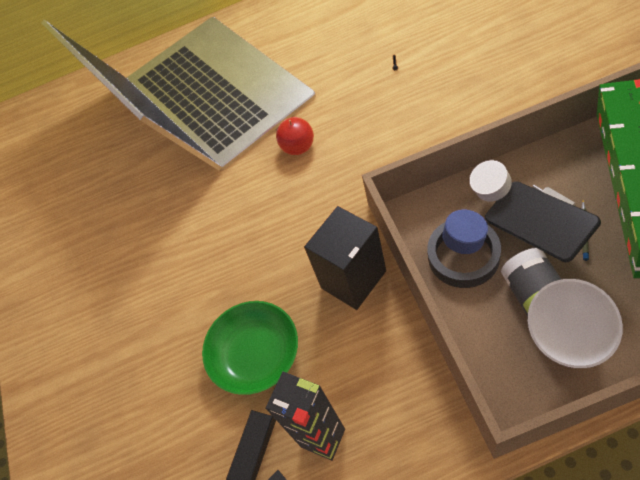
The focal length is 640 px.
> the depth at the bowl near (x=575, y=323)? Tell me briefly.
Maybe 74.1 centimetres.
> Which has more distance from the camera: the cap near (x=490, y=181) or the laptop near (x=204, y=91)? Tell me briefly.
The laptop.
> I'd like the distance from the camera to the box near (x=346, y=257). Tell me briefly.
78.5 centimetres or so.
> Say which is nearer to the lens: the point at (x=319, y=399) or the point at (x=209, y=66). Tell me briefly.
The point at (x=319, y=399) is closer.
